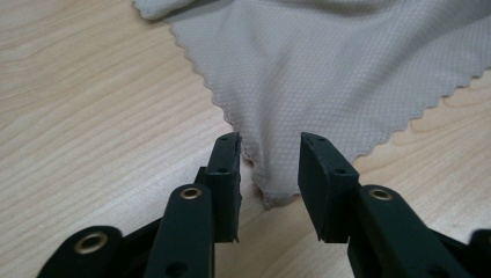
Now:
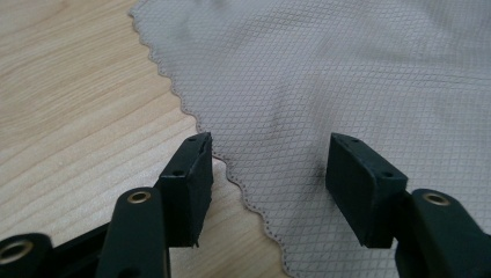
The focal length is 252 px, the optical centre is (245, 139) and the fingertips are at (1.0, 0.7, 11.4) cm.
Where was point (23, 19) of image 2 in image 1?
[44, 9]
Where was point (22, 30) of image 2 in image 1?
[45, 19]
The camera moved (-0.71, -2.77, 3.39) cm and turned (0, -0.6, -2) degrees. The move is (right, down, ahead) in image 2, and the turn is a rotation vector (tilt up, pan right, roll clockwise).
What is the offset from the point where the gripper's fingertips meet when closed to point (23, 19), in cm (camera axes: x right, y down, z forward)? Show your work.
Match in image 1: (44, 9)
Lens distortion: small
With the camera's turn undone = (44, 9) rotated by (0, 0.6, 2) degrees = (53, 3)
Parallax in x = 53 - 23 = 30 px
Pixels from centre = 53 - 245 = -192 px
Depth = (focal length · move right - pixels from centre · move ahead) / parallax = (252 · (-0.71) - (-192) · 3.39) / 30 = (-178.92 - (-650.88)) / 30 = 471.96 / 30 = 15.7 cm
Right of the camera = (x - centre x) · depth / focal length = (23 - 245) · 15.7 / 252 = -13.8 cm
Down from the camera = (y - centre y) · depth / focal length = (19 - 139) · 15.7 / 252 = -7.5 cm
Offset = (right, down, depth) - fingertips = (-13.8, -7.5, 15.7) - (1.0, 0.7, 11.4) = (-14.8, -8.2, 4.3) cm
Between the fingers? no
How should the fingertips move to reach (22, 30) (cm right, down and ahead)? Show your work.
Match in image 1: (45, 19)
Lens distortion: small
With the camera's turn undone = (45, 19) rotated by (0, 0.6, 2) degrees = (54, 13)
Parallax in x = 54 - 22 = 32 px
Pixels from centre = 54 - 245 = -191 px
Depth = (focal length · move right - pixels from centre · move ahead) / parallax = (252 · (-0.71) - (-191) · 3.39) / 32 = (-178.92 - (-647.49)) / 32 = 468.57 / 32 = 14.6 cm
Right of the camera = (x - centre x) · depth / focal length = (22 - 245) · 14.6 / 252 = -12.9 cm
Down from the camera = (y - centre y) · depth / focal length = (30 - 139) · 14.6 / 252 = -6.3 cm
Offset = (right, down, depth) - fingertips = (-12.9, -6.3, 14.6) - (1.0, 0.7, 11.4) = (-13.9, -7.0, 3.2) cm
Between the fingers? no
